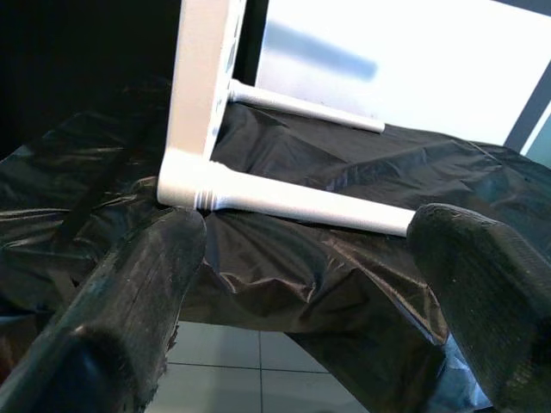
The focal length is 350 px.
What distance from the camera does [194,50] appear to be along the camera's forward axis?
295 millimetres

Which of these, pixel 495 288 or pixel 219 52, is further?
pixel 219 52

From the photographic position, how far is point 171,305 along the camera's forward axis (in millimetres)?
78

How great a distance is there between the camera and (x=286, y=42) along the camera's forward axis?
905mm

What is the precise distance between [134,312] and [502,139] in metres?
1.25

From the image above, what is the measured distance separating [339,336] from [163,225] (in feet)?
0.97

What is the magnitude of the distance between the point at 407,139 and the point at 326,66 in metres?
0.30

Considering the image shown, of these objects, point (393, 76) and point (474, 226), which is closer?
point (474, 226)

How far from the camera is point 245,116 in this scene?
677mm

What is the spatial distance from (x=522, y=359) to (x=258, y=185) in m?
0.30

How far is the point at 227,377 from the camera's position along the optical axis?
0.96 meters

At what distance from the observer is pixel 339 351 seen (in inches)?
13.51

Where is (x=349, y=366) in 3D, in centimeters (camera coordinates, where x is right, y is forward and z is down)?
(6.9, 34.1, 15.7)

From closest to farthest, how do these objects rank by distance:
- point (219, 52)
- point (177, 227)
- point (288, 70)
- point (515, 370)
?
point (515, 370) → point (177, 227) → point (219, 52) → point (288, 70)

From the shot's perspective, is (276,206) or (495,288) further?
(276,206)

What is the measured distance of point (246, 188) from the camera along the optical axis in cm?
34.5

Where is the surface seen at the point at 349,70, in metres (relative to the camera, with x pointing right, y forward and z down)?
(0.188, 0.941, -0.360)

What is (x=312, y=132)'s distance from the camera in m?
0.72

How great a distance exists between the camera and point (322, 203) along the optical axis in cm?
36.8

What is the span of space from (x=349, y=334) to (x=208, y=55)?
28.0 cm

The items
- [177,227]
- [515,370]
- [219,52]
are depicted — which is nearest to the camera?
[515,370]

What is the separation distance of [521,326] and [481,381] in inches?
0.70

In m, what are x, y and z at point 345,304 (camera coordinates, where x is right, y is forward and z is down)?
(0.059, 0.313, 0.089)
